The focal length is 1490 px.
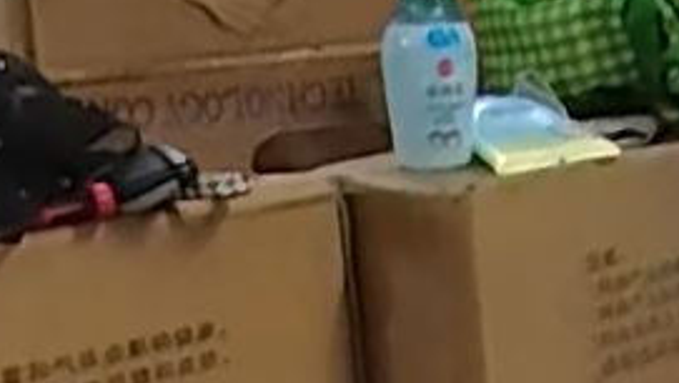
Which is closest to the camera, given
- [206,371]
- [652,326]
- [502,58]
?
[206,371]

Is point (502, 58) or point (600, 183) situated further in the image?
point (502, 58)

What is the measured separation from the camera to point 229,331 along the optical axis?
585 mm

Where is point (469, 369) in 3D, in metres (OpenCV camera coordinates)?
(0.054, 0.074, 0.617)

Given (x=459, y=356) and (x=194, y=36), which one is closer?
(x=459, y=356)

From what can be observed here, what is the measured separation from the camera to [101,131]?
576 millimetres

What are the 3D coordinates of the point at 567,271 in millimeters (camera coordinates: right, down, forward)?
(94, 33, 612)

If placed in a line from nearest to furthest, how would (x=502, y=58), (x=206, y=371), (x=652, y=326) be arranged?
(x=206, y=371), (x=652, y=326), (x=502, y=58)

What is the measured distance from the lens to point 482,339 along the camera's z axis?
606mm

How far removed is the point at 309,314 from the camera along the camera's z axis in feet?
2.001

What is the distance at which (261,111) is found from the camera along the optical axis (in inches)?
32.81

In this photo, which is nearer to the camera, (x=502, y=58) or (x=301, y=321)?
(x=301, y=321)

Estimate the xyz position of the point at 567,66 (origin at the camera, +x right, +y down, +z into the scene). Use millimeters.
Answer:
(109, -60, 714)

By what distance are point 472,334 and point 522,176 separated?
0.068 m

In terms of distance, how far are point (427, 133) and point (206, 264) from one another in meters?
0.120

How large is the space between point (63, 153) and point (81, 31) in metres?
0.256

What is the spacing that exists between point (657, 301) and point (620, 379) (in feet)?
0.128

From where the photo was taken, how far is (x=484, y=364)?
1.992 ft

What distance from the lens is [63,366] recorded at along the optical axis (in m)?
0.544

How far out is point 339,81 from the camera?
2.815ft

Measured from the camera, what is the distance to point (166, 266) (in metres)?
0.563

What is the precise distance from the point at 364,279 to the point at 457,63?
3.90 inches

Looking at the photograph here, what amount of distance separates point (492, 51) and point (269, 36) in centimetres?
13.9
